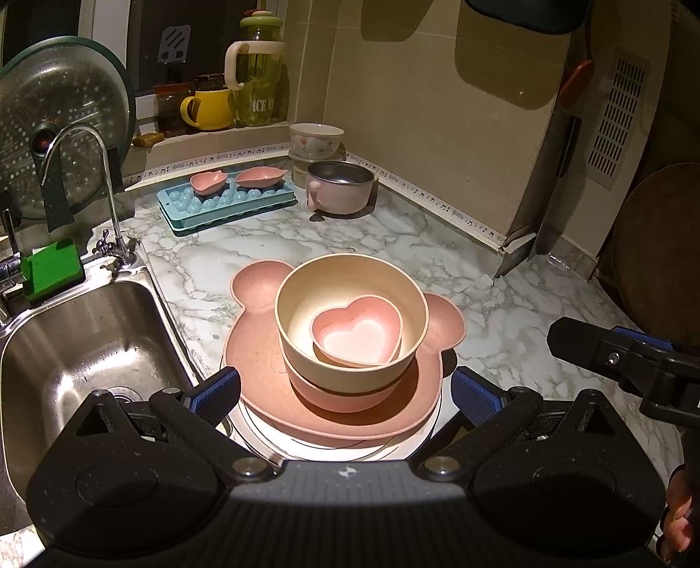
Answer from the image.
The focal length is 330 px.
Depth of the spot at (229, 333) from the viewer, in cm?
28.9 cm
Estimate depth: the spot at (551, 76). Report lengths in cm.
30.8 cm
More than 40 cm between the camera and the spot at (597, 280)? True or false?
true
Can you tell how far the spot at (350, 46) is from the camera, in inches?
21.1 in
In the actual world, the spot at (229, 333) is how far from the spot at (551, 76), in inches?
20.0 in
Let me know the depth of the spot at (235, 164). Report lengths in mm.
592 mm
